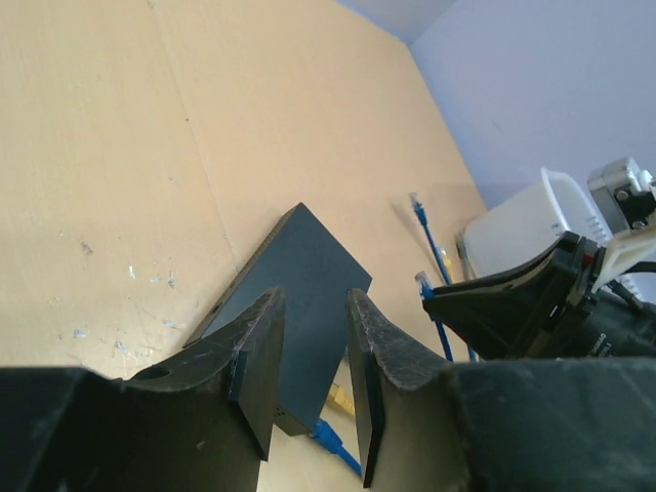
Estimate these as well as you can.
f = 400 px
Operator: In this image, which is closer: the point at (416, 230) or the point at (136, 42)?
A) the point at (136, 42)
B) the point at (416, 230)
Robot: A) the point at (136, 42)
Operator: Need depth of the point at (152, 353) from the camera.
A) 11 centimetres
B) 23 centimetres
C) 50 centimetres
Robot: B) 23 centimetres
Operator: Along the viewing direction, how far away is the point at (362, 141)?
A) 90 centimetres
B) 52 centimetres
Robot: B) 52 centimetres
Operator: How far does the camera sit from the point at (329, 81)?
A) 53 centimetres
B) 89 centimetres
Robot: A) 53 centimetres
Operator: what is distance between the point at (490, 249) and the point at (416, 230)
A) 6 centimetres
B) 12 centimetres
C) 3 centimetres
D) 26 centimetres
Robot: B) 12 centimetres
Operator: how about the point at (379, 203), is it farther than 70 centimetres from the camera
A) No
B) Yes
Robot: A) No
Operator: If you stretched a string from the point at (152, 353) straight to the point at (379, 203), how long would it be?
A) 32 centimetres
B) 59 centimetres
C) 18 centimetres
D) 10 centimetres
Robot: A) 32 centimetres
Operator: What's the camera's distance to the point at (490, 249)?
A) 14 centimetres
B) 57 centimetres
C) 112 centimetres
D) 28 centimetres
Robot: B) 57 centimetres
